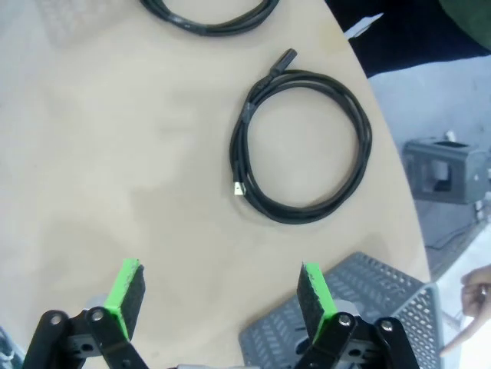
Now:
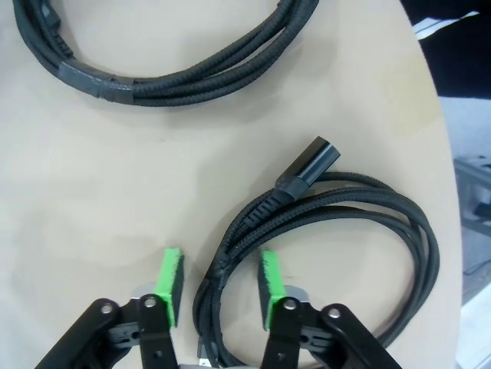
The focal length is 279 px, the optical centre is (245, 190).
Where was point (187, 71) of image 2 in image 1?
[229, 22]
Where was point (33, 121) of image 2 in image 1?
[139, 44]
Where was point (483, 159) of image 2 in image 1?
[434, 139]
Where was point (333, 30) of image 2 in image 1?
[287, 9]
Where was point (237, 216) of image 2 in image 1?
[253, 86]
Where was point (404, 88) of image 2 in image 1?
[324, 33]
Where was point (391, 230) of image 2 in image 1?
[332, 102]
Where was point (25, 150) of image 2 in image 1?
[131, 59]
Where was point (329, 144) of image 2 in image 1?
[291, 49]
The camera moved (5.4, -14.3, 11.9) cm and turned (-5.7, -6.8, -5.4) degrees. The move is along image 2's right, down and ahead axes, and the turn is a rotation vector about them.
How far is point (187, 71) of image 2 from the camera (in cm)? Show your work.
Same point in image 1: (229, 22)
Lens distortion: too large to triangulate
Depth ≈ 11.1 cm
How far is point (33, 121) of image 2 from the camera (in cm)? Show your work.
Same point in image 1: (139, 44)
Lens distortion: too large to triangulate
Depth ≈ 12.1 cm
